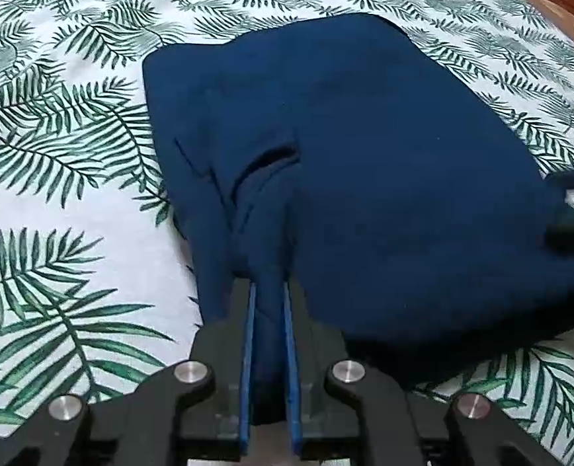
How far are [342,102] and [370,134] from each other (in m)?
0.039

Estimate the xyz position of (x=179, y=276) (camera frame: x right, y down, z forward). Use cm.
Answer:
(-5.0, 2.1, 18.6)

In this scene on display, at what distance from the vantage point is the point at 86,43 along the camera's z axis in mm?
361

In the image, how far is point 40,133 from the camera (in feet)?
0.913

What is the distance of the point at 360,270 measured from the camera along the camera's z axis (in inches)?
5.43

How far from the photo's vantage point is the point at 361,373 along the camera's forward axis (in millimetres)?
79

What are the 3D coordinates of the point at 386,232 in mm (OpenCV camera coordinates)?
(37, 0, 149)

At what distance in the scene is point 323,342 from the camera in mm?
90

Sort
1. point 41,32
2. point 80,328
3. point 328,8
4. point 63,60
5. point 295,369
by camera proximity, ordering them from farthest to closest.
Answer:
point 328,8 > point 41,32 > point 63,60 > point 80,328 > point 295,369

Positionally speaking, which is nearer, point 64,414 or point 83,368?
point 64,414

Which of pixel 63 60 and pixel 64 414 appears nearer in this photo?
pixel 64 414

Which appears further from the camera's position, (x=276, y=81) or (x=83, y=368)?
(x=276, y=81)

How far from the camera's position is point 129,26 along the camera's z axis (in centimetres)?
41.9

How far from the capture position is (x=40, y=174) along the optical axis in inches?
9.46

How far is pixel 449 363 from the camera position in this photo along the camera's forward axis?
151mm

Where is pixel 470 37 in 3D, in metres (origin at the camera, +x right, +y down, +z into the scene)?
(0.304, -0.308, 0.556)

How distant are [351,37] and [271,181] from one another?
8.06 inches

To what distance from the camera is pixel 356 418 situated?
7.2 cm

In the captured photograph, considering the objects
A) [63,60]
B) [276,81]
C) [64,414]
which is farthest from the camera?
[63,60]

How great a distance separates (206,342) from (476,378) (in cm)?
13.5

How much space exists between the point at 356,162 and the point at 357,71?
115 millimetres

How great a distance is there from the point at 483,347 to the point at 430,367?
0.029 metres

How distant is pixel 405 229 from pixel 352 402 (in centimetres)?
9.1
